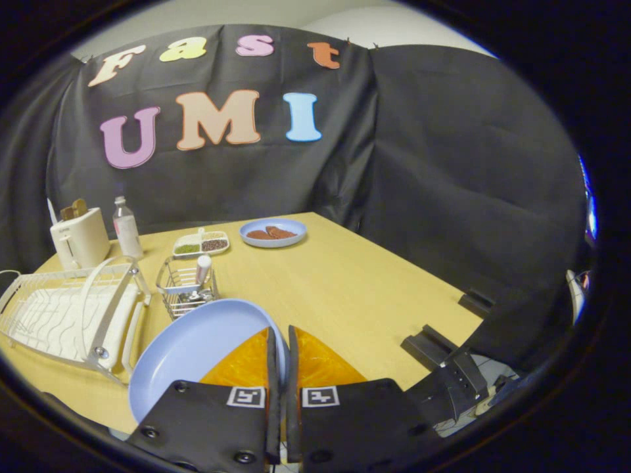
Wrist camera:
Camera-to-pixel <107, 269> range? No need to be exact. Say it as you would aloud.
twenty-six centimetres
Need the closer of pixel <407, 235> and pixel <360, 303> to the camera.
pixel <360, 303>
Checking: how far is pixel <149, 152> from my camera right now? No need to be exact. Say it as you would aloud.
sixty-three centimetres
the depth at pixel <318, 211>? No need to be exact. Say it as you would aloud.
one hundred four centimetres
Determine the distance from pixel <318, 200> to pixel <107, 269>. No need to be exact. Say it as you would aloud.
ninety-one centimetres
